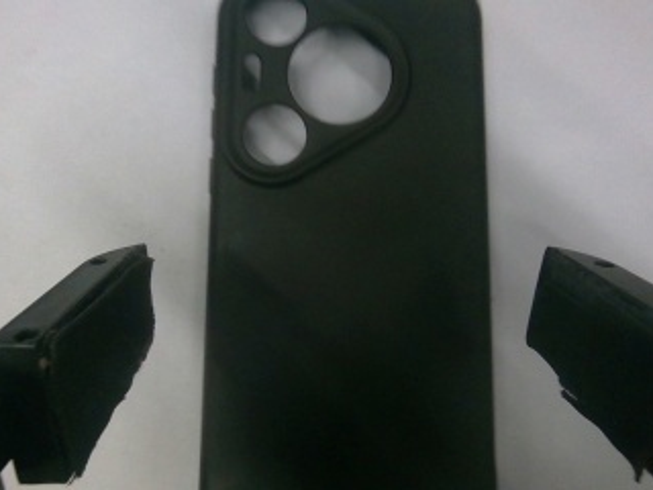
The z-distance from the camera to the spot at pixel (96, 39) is 5.3 inches.
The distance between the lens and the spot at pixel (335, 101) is 5.2 inches.
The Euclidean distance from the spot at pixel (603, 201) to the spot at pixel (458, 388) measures 2.9 inches.
